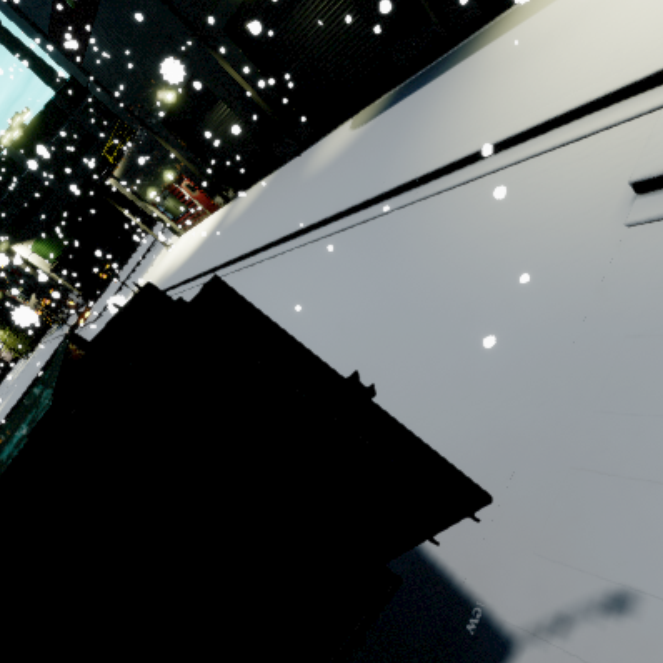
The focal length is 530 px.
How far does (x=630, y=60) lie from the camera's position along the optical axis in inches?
297

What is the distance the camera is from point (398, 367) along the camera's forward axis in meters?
7.49

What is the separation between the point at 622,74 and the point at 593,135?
79 cm

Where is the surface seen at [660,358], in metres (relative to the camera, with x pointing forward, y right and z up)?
(4.46, 2.86, -0.25)

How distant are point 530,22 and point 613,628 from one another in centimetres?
1165

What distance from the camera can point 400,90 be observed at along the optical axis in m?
16.0

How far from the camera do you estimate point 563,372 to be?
5.17 metres

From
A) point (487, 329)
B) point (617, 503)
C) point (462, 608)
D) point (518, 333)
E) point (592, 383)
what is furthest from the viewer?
point (487, 329)

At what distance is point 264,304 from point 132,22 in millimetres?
13212

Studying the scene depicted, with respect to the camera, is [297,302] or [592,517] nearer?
[592,517]

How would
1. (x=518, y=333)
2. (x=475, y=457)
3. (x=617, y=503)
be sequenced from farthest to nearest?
(x=518, y=333)
(x=475, y=457)
(x=617, y=503)

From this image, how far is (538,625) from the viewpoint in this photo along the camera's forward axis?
12.2ft

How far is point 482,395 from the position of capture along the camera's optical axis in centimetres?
585

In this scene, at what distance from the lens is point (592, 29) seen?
908 cm

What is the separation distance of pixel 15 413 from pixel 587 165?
708cm

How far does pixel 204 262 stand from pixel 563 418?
20.2 metres

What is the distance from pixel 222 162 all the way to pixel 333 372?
1015 inches

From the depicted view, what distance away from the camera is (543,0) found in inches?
458

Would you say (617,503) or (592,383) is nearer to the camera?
(617,503)

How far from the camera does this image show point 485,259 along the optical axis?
761 centimetres

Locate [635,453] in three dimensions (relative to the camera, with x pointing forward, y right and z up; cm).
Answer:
(406, 247, -100)

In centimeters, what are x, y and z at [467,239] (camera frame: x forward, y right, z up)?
(837, 213, 136)

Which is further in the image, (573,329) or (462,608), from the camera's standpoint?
(573,329)
